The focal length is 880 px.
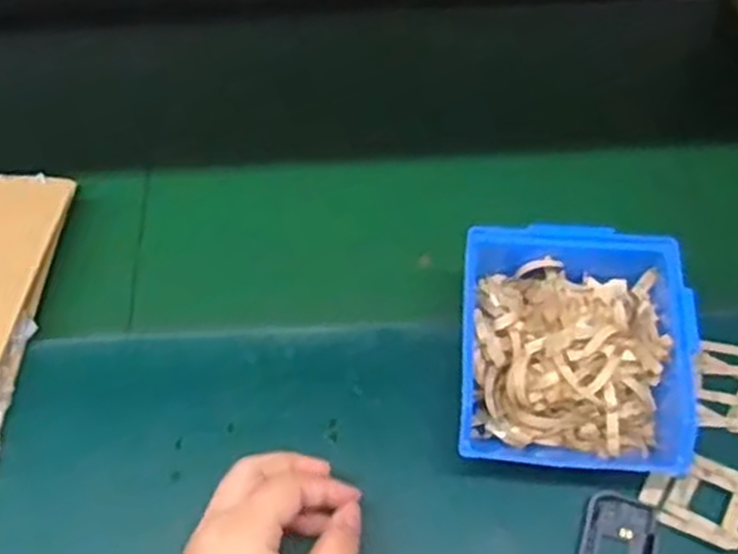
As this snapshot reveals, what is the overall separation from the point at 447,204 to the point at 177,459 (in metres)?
0.252

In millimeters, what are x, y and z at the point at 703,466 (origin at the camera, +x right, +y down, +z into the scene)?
(189, 108, 499)

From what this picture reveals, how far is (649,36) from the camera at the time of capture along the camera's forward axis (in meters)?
0.767

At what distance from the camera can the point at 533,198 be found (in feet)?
2.025

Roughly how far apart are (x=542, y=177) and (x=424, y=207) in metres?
0.088

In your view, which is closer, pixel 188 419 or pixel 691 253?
pixel 188 419

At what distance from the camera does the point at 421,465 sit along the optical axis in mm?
504

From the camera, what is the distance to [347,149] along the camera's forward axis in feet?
2.723

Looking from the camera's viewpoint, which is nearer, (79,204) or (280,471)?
(280,471)

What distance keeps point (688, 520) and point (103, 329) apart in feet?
1.209

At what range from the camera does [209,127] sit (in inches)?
32.11

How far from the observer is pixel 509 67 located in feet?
2.626

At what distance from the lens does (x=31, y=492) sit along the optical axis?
50.0 centimetres

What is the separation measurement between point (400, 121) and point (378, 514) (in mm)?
433

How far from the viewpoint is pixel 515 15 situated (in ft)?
2.566

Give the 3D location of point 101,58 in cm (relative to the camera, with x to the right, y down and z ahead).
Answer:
(-24.3, -19.7, 79.6)

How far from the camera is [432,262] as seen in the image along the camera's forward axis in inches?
23.30

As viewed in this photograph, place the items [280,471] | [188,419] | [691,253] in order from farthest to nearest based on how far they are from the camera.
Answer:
[691,253], [188,419], [280,471]

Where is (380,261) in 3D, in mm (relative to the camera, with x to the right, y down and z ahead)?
(7, -10, 593)

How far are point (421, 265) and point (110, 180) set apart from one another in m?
0.234

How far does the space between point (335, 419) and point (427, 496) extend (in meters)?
0.071

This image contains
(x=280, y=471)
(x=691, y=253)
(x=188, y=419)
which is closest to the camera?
(x=280, y=471)

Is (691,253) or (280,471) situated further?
(691,253)
